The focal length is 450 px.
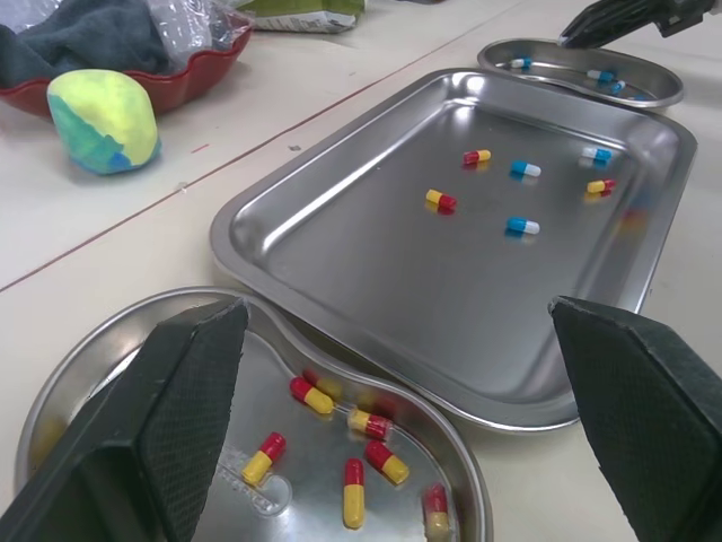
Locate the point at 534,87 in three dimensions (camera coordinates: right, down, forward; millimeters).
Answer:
(145, -158, 376)

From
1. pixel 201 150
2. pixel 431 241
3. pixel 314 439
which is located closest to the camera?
pixel 314 439

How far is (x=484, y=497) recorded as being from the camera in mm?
143

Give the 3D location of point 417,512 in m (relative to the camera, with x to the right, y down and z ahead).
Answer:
(0.019, 0.085, 0.157)

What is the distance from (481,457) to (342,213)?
169 mm

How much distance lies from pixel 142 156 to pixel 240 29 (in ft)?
0.547

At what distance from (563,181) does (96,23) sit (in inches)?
14.54

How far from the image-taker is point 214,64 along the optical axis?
0.372 m

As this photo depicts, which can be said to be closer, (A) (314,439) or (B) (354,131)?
(A) (314,439)

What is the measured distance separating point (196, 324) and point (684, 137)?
0.360 m

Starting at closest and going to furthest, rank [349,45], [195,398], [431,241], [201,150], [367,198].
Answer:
[195,398] → [431,241] → [367,198] → [201,150] → [349,45]

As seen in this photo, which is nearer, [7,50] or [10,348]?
[10,348]

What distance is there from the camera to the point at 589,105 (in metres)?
0.357

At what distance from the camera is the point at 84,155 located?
287 mm

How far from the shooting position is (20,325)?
217 mm

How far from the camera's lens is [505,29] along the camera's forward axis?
538 millimetres

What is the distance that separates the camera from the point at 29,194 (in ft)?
0.977

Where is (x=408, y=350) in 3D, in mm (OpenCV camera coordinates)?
(21, 37, 210)

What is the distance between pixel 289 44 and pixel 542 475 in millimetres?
501

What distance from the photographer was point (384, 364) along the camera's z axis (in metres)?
0.181

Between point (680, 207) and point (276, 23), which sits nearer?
point (680, 207)

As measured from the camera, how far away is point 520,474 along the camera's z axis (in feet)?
0.544

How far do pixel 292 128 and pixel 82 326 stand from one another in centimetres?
22.2
